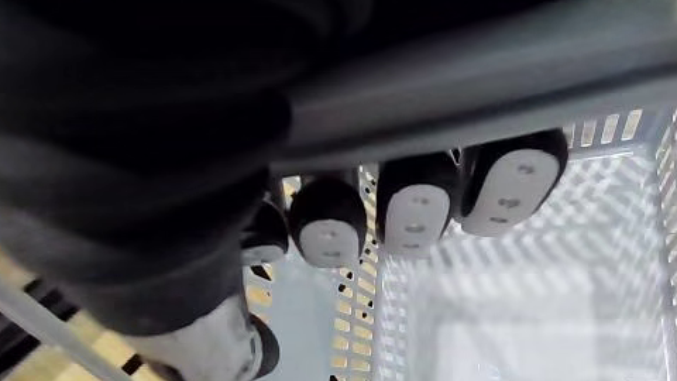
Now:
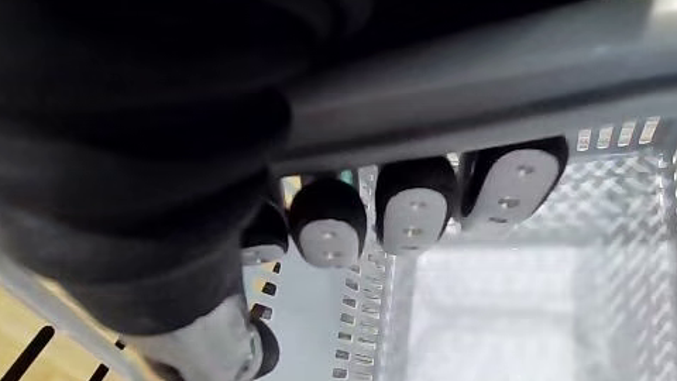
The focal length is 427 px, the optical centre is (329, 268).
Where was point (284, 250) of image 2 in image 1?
on the gripper
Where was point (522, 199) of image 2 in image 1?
on the gripper
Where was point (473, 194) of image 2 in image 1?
on the gripper
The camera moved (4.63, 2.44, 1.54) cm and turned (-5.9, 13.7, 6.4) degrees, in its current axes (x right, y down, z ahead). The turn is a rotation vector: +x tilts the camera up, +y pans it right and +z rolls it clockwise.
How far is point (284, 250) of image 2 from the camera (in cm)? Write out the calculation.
Same point in image 1: it moves with the camera, so can't triangulate
Depth by eye ≈ 10.7 cm
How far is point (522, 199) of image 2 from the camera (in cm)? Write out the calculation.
Same point in image 1: it moves with the camera, so can't triangulate
Depth by eye ≈ 8.6 cm
